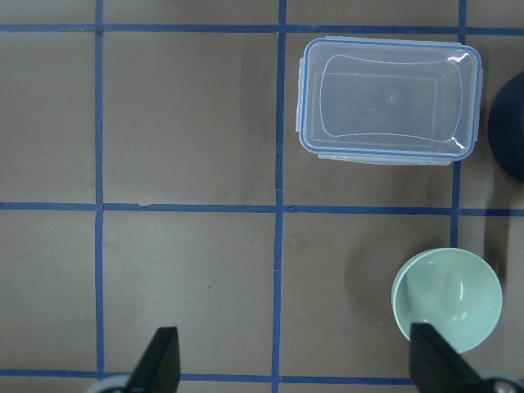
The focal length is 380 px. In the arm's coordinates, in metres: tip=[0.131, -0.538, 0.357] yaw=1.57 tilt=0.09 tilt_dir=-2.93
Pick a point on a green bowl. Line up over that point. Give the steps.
Green bowl: at (446, 288)
Going straight down, the gripper lands at: (279, 238)
Gap right in the picture ≈ 0.227 m
Gap up in the picture ≈ -0.073 m
Picture right, in the arm's axes = (cos(yaw), sin(yaw)) = (cos(1.57), sin(1.57)) = (0.001, 1.000)
Picture up, in the arm's axes = (-sin(yaw), cos(yaw)) = (-1.000, 0.001)
Move = gap right × picture right + gap up × picture up = 0.227 × (0.001, 1.000) + (-0.073) × (-1.000, 0.001) = (0.073, 0.227) m
Target = tip + move = (0.131, -0.538) + (0.073, 0.227) = (0.204, -0.311) m
Distance to move = √(0.073² + 0.227²) = 0.238 m
Lined up to begin with (within 0.02 m)? 0.238 ≥ 0.02, so no
